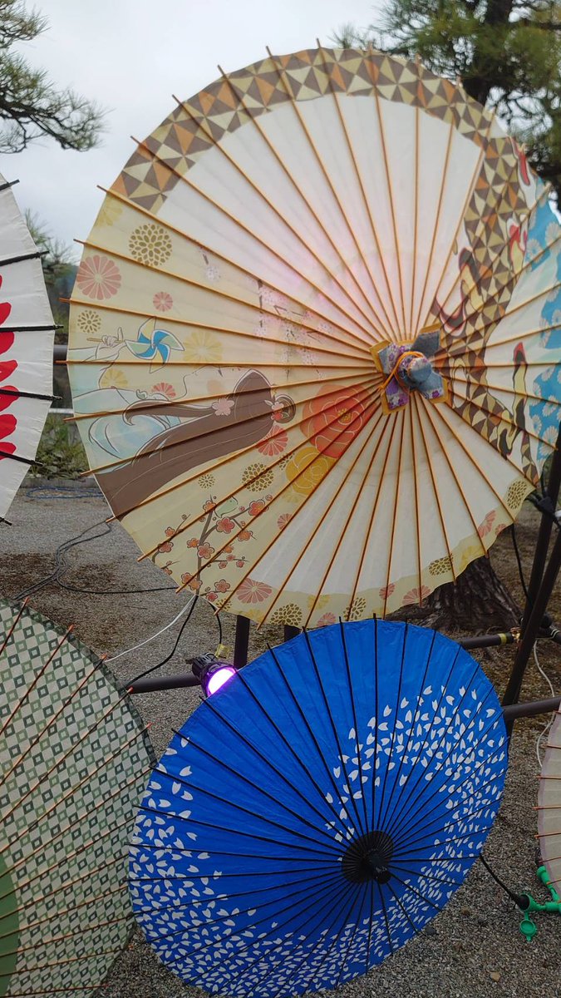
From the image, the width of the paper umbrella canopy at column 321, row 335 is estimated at 0.98 m.
